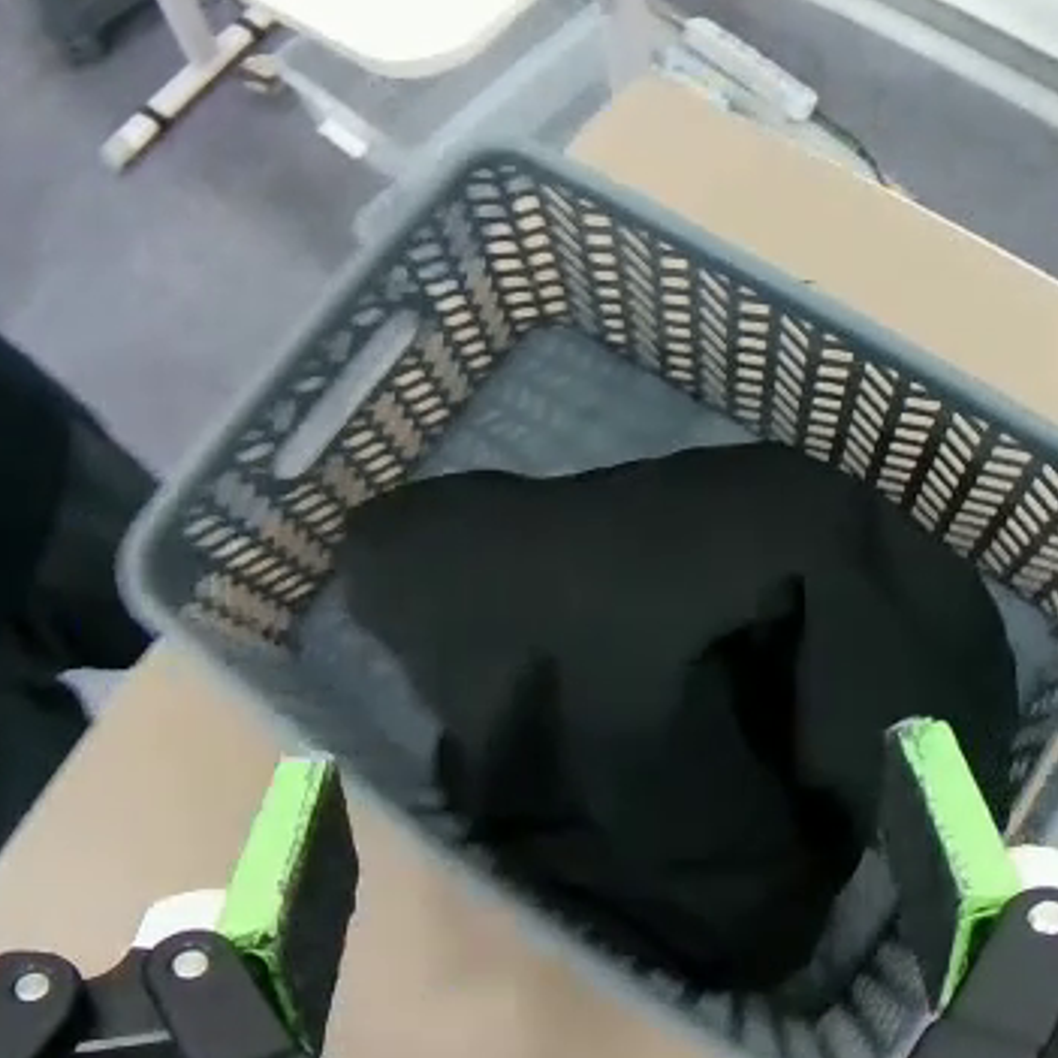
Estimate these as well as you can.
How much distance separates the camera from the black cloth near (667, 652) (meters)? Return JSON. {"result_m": 0.263}
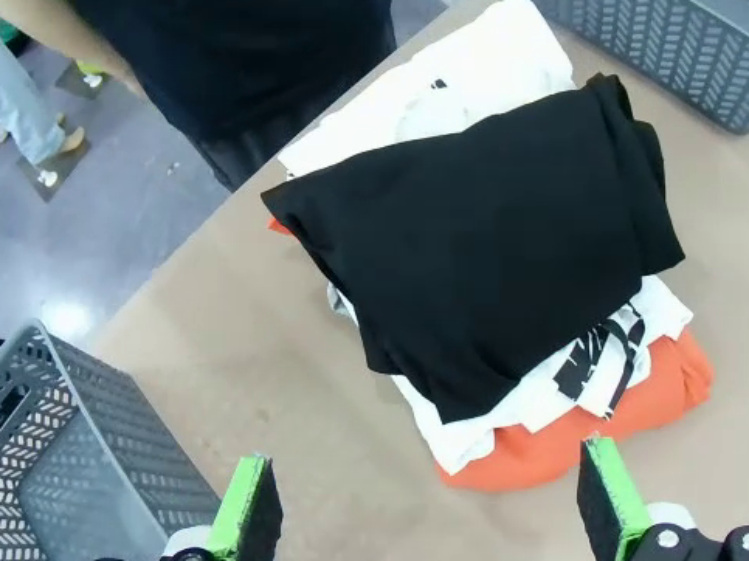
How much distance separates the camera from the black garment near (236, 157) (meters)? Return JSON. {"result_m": 0.748}
